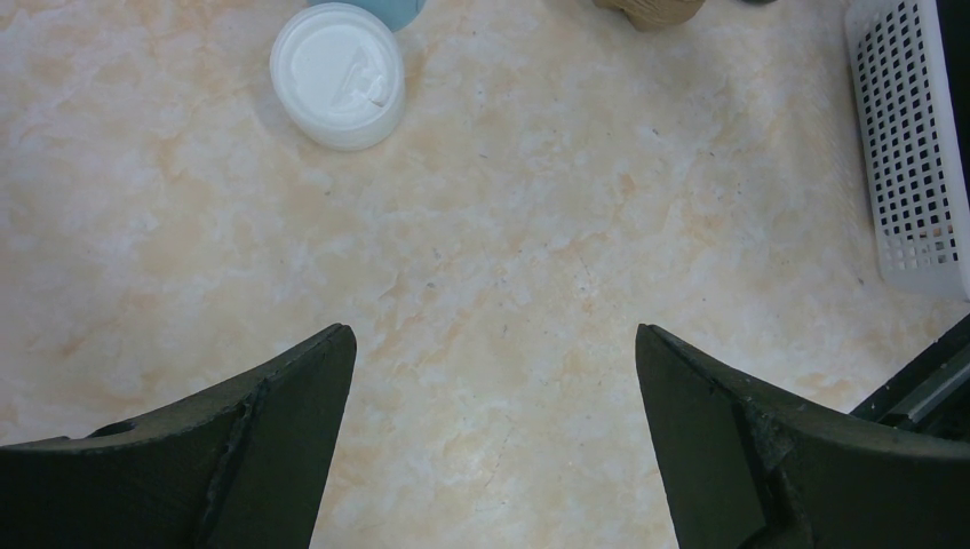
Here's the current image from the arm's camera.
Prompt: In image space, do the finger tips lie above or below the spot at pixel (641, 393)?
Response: above

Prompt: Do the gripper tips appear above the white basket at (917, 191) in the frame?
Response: no

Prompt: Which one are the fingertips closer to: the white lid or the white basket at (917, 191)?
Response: the white lid

